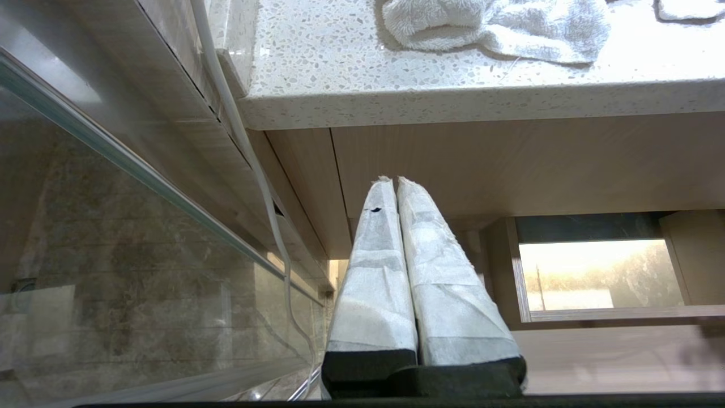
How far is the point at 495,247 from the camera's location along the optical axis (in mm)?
740

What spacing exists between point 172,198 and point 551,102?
27.1 cm

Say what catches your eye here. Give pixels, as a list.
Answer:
- glass panel (112, 283)

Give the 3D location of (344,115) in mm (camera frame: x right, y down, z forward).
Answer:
(-9, -71, 262)

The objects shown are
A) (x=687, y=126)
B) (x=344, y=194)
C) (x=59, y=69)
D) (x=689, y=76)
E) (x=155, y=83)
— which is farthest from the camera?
(x=344, y=194)

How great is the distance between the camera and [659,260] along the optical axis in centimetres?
79.2

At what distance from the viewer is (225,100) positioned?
0.223 m

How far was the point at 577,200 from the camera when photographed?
0.533 meters

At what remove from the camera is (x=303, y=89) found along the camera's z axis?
9.66 inches

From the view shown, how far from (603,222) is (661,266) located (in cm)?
14.0

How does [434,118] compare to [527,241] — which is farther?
[527,241]

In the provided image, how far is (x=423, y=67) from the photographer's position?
248 mm

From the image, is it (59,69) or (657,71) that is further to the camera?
(657,71)

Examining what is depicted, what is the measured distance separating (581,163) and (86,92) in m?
0.442

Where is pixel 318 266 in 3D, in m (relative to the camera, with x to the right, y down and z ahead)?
(-0.073, 0.096, 0.689)

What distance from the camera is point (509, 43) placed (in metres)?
0.245

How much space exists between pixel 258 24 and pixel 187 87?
0.322ft

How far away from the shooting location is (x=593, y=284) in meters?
0.784
